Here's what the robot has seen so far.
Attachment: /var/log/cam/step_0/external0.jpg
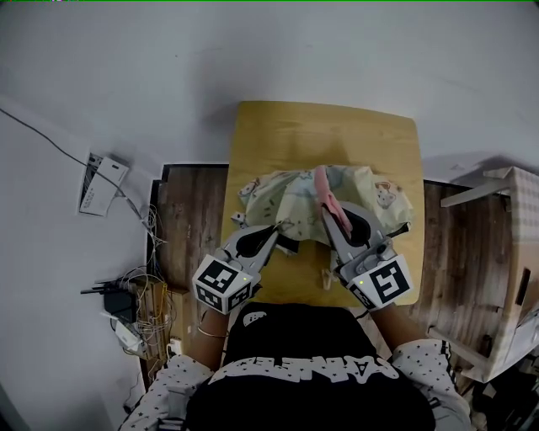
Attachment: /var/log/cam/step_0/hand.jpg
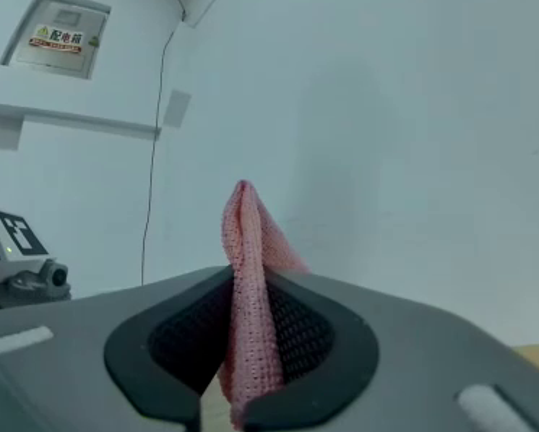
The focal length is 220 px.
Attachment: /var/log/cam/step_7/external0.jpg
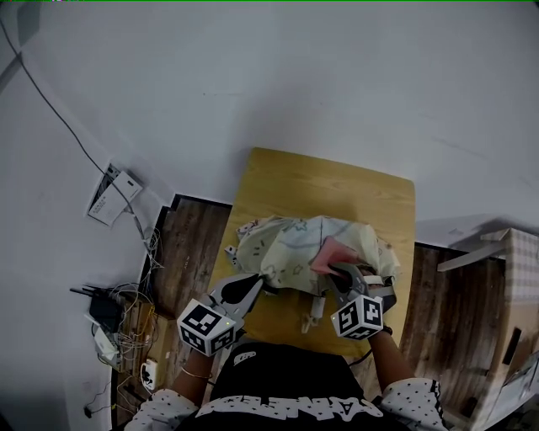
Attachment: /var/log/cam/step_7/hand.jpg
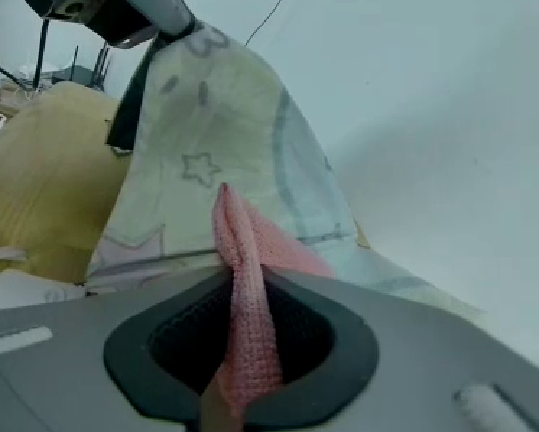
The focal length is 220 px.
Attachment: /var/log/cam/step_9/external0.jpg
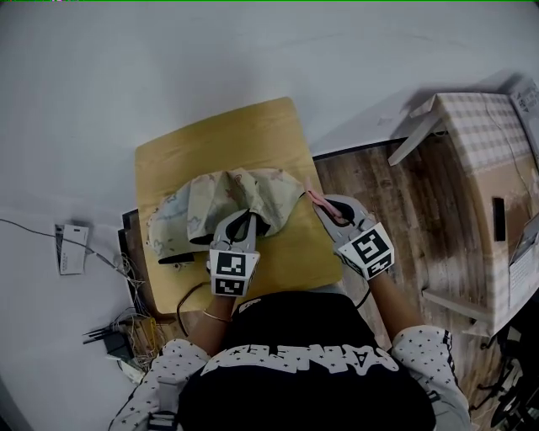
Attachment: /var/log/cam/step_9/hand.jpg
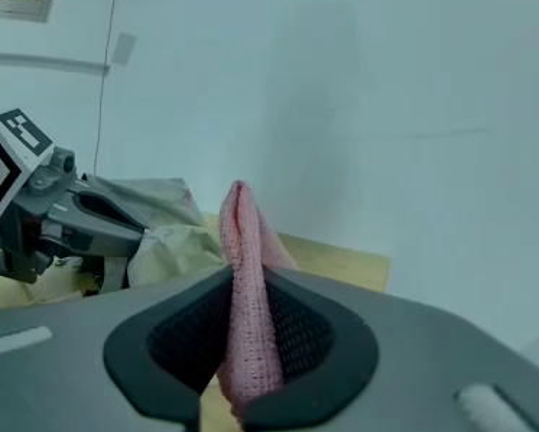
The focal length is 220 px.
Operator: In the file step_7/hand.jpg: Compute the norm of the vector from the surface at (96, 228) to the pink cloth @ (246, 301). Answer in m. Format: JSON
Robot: {"estimate_m": 0.156}
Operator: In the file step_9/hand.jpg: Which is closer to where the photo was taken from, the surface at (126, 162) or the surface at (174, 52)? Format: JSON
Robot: {"estimate": "surface at (174, 52)"}
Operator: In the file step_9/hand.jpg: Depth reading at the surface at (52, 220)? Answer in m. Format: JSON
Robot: {"estimate_m": 0.139}
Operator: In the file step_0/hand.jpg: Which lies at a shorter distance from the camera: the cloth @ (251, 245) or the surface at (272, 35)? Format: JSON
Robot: {"estimate": "cloth @ (251, 245)"}
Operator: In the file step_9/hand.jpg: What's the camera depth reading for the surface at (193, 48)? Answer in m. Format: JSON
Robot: {"estimate_m": 0.598}
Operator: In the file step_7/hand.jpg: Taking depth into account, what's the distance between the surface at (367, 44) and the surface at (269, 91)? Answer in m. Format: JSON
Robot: {"estimate_m": 0.578}
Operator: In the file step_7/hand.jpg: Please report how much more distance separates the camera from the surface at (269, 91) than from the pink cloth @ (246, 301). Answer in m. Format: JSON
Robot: {"estimate_m": 0.039}
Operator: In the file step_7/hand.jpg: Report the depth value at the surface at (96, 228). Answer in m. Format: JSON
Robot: {"estimate_m": 0.163}
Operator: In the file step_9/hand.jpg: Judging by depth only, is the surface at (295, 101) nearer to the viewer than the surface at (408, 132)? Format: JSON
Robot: {"estimate": false}
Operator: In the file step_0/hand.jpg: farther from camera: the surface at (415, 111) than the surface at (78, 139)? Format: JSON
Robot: {"estimate": false}
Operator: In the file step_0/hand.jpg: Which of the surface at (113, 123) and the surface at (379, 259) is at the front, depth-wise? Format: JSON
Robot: {"estimate": "surface at (379, 259)"}
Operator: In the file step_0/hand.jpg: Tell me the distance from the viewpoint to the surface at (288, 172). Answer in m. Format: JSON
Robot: {"estimate_m": 0.556}
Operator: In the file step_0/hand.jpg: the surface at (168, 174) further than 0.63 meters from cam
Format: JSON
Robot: {"estimate": true}
